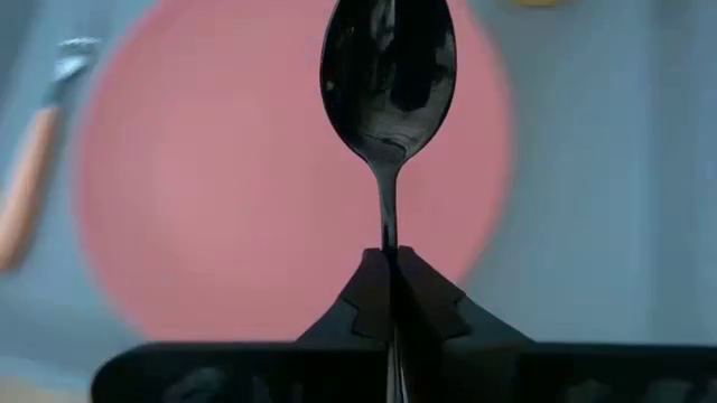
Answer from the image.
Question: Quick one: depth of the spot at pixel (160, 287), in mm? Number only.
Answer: 208

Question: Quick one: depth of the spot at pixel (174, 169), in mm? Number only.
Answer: 234

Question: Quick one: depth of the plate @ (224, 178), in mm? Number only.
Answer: 230

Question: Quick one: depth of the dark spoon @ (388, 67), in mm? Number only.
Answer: 96

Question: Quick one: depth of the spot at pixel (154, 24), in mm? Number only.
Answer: 255

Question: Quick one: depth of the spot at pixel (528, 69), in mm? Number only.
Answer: 215

